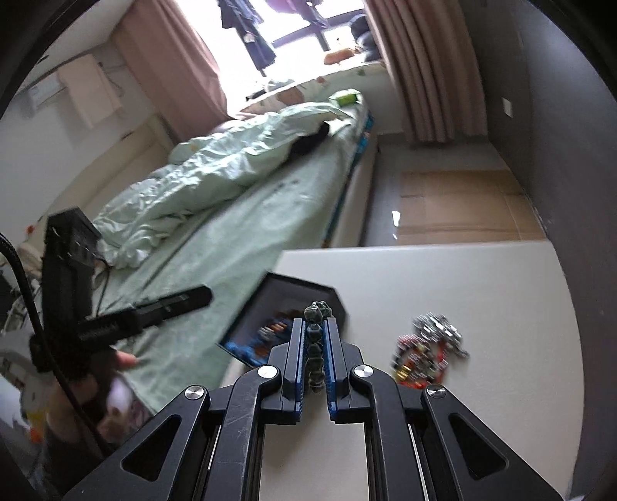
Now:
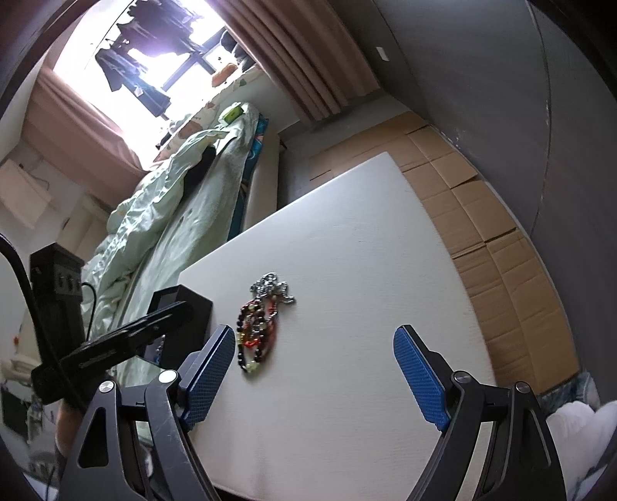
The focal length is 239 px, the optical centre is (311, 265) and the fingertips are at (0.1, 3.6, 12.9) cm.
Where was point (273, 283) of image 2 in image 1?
[449, 330]
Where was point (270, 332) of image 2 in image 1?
[436, 381]
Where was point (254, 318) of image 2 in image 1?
[418, 360]
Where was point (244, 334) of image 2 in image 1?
[405, 373]
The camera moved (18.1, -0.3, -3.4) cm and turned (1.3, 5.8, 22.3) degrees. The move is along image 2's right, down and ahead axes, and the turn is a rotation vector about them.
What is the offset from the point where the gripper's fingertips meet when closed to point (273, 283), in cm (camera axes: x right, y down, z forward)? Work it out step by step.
Match in image 1: (449, 330)
Lens distortion: too large to triangulate
Depth by eye ≈ 26.3 cm
Right of the camera = (x - centre x) · depth / focal length = (273 - 311) · 26.3 / 239 = -4.2 cm
Down from the camera = (y - centre y) · depth / focal length = (283 - 265) · 26.3 / 239 = 2.0 cm
Offset = (right, down, depth) - fingertips = (-4.2, 2.0, 26.3) - (0.1, 3.6, 12.9) = (-4.3, -1.6, 13.4) cm
Between the fingers? no
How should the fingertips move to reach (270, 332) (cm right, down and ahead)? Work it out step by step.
Match in image 1: (436, 381)
Lens distortion: too large to triangulate
Depth by eye ≈ 23.7 cm
Right of the camera ≈ -4.3 cm
Down from the camera ≈ 6.9 cm
Offset = (right, down, depth) - fingertips = (-4.3, 6.9, 23.7) - (0.1, 3.6, 12.9) = (-4.4, 3.3, 10.8) cm
Between the fingers? no
